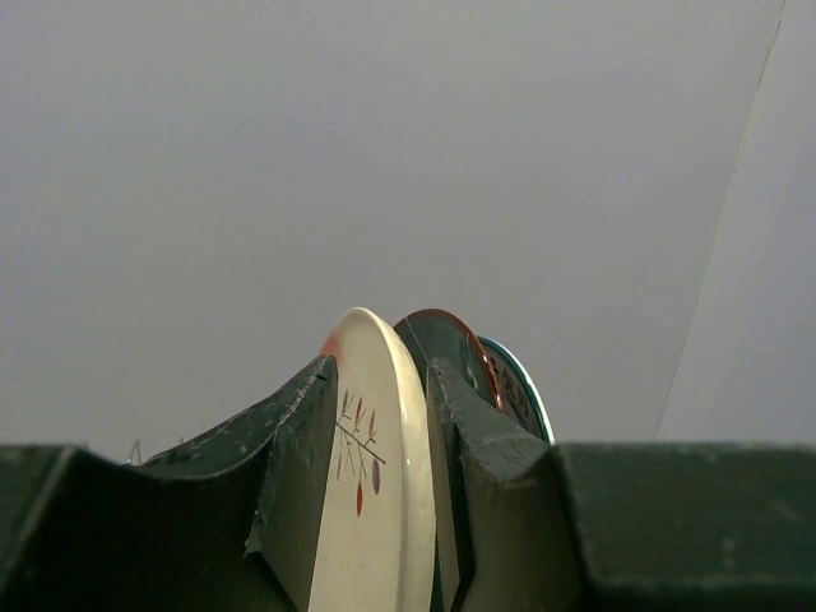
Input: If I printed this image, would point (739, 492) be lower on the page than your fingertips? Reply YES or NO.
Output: YES
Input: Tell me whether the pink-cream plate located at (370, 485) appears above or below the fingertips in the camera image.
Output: below
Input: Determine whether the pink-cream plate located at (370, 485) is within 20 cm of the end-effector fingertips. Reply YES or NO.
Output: YES
